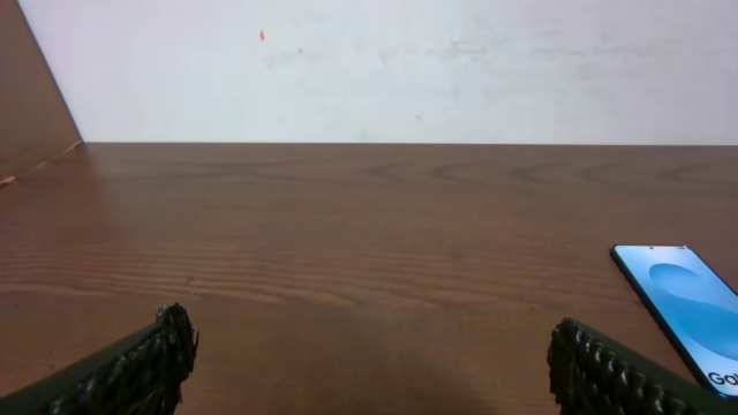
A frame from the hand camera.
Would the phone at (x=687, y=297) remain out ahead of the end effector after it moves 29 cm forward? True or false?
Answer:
false
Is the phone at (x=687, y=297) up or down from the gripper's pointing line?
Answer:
down
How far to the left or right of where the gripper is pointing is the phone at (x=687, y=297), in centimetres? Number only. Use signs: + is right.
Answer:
+26.5
